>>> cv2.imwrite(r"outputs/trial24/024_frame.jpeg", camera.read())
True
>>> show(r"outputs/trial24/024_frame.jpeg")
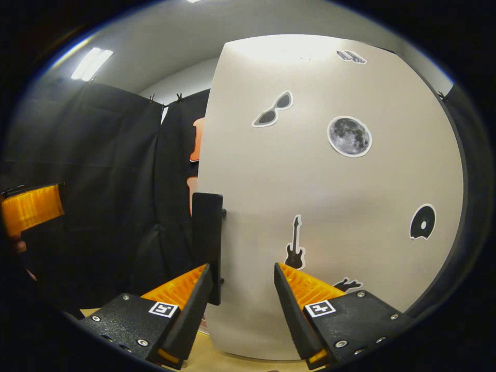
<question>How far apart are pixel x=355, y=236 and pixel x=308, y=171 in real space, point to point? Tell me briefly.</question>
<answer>Around 82 mm, point to point.</answer>
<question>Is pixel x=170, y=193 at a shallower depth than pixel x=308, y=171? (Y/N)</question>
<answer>N</answer>
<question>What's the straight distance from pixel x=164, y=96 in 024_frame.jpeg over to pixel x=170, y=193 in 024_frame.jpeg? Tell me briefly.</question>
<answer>Just about 1528 mm.</answer>
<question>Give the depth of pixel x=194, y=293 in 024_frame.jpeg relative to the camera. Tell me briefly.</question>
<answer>I'd estimate 82 mm.</answer>
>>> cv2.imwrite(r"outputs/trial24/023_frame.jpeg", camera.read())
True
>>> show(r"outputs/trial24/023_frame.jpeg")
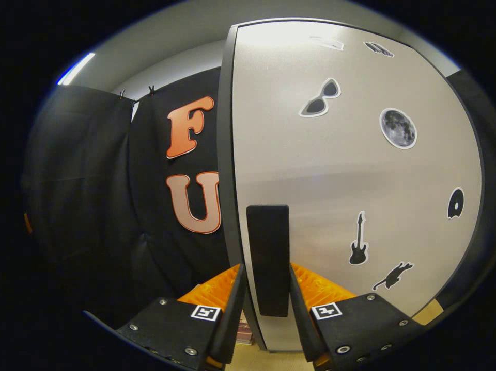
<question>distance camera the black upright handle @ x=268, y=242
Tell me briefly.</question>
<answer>123 mm.</answer>
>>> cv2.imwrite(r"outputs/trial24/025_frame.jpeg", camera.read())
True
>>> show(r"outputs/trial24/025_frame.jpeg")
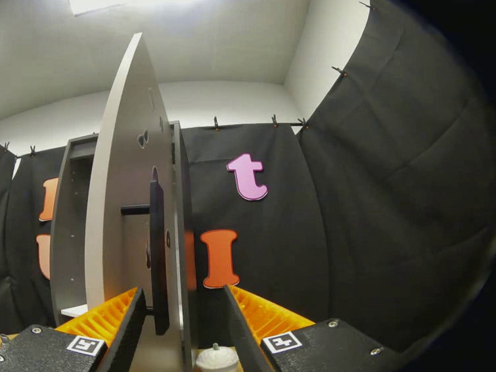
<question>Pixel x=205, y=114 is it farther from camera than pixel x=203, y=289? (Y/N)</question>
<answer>Y</answer>
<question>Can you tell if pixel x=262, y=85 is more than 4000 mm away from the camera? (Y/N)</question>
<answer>N</answer>
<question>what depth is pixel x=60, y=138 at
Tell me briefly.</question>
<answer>1122 mm from the camera.</answer>
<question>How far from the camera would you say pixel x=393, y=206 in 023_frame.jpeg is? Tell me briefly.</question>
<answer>The camera is 116 mm from pixel x=393, y=206 in 023_frame.jpeg.</answer>
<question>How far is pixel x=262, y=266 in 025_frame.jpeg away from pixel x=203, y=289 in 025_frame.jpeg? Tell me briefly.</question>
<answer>Around 244 mm.</answer>
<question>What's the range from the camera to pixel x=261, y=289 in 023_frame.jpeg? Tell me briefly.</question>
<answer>That's 123 mm.</answer>
